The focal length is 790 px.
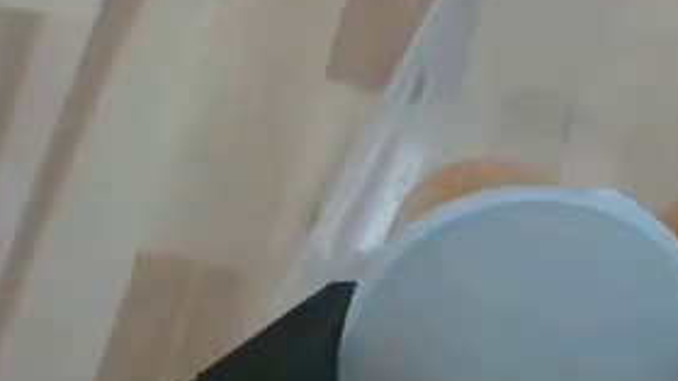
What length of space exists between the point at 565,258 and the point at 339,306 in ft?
0.092

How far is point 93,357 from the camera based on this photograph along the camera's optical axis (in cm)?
27.1

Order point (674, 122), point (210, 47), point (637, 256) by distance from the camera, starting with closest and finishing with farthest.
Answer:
point (637, 256) → point (674, 122) → point (210, 47)

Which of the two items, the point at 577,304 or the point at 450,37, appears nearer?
the point at 577,304

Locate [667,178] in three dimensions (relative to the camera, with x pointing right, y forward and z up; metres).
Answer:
(0.114, 0.261, 0.004)

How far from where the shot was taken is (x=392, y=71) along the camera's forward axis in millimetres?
283

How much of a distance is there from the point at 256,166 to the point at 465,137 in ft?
0.241

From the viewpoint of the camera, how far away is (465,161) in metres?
0.271

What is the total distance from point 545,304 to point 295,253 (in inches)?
7.46

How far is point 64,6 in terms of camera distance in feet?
1.001

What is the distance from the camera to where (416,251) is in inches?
3.44

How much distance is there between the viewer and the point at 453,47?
0.283m

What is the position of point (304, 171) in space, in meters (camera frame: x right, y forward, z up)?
(-0.011, 0.278, 0.007)

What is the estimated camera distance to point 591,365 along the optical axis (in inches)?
3.36

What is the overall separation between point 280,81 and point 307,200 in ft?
0.149

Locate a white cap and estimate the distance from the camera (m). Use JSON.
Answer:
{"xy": [533, 379], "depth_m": 0.086}

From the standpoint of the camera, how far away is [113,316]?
0.273 metres

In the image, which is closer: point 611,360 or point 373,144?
point 611,360
